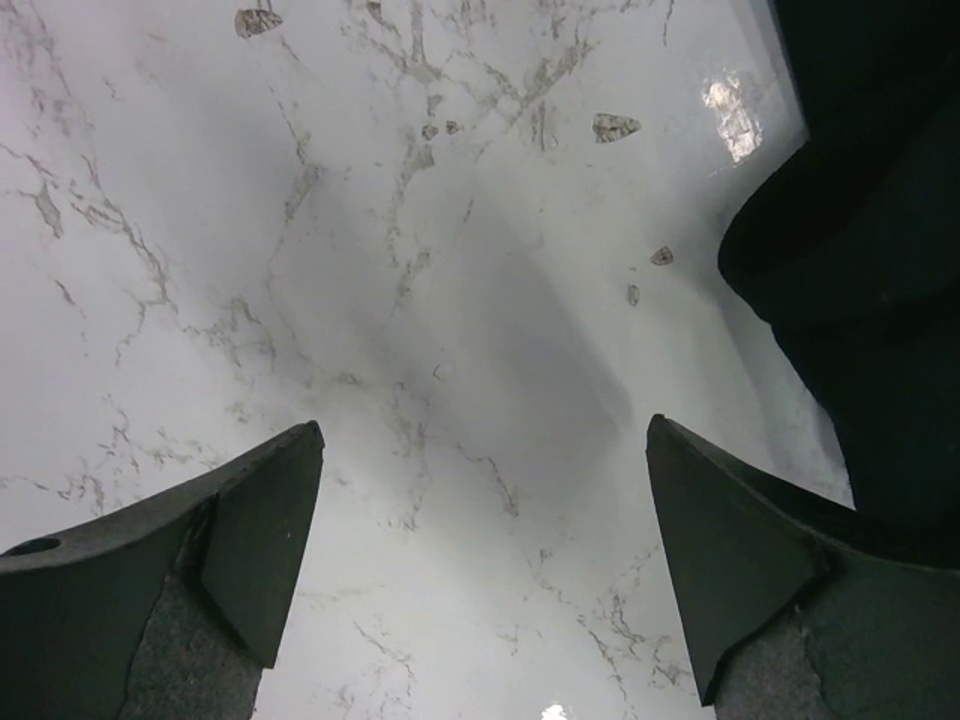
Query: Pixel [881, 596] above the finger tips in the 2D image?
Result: No.
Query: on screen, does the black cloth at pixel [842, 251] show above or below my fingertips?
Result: Above.
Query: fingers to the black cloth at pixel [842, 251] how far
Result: 9.3 cm.
